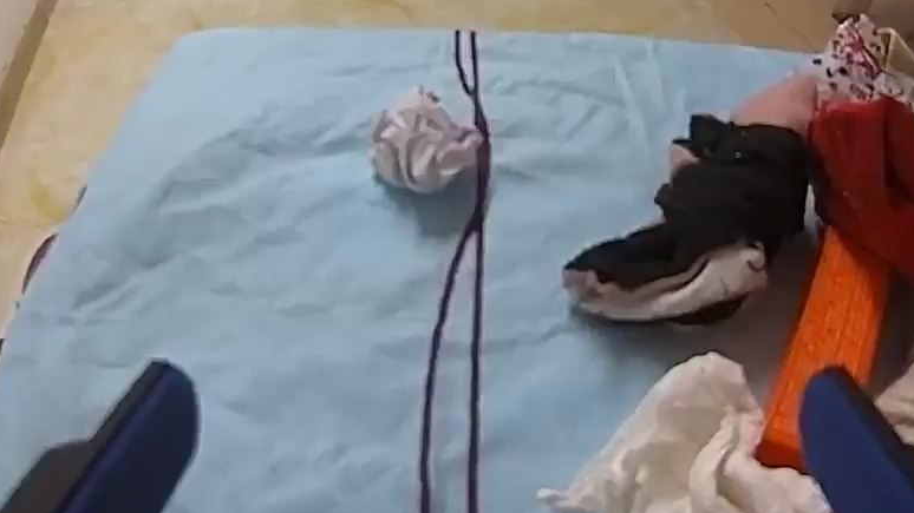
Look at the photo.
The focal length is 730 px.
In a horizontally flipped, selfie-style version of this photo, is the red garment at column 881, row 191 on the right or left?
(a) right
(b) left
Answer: b
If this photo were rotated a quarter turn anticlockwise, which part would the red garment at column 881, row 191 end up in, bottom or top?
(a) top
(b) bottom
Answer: a
